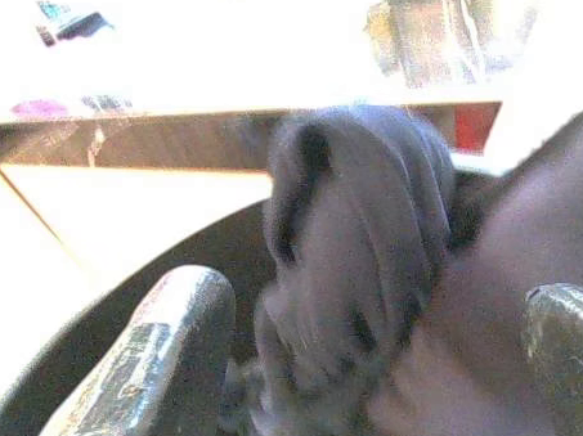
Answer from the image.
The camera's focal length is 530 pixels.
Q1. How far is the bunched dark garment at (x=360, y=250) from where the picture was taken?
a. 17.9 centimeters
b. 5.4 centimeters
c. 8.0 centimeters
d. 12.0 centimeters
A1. a

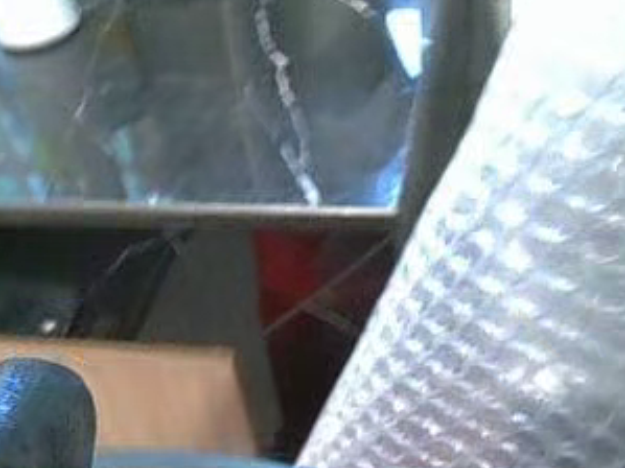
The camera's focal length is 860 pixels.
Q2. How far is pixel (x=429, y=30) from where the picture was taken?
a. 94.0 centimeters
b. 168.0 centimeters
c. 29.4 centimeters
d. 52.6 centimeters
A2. d

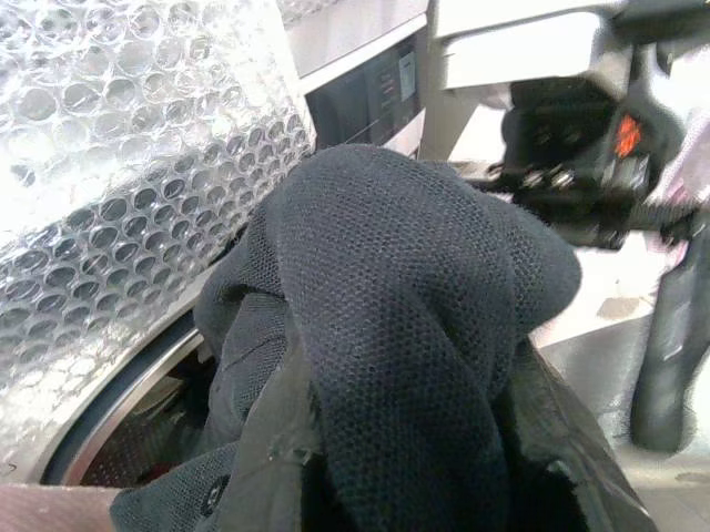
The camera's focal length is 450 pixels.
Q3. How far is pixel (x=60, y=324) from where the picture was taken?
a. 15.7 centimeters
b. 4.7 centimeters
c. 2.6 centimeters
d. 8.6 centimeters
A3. a

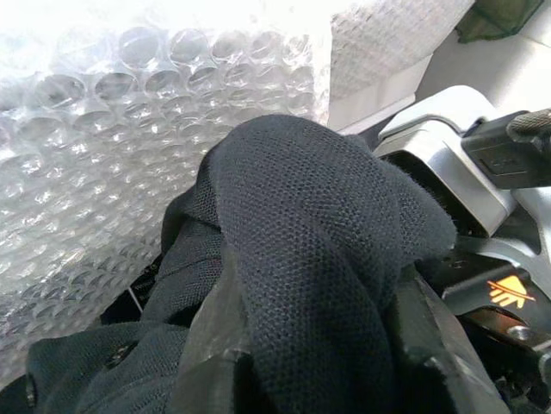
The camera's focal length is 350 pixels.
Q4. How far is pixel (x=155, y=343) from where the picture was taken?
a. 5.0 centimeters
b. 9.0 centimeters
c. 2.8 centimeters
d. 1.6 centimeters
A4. b

